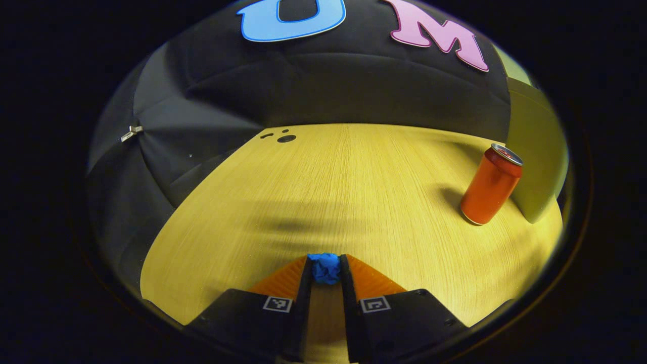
[request] I'd like to know how much farther the point at (x=197, y=164) is than the point at (x=312, y=174) from where the camera is. (Unit: cm)
[reply] 19.4 cm
[request] How far into the scene is the point at (x=409, y=142), counting from the camera? (Unit: cm)
[reply] 35.9 cm
[request] How far into the scene is the point at (x=351, y=183), counting from the camera? (Unit: cm)
[reply] 24.4 cm
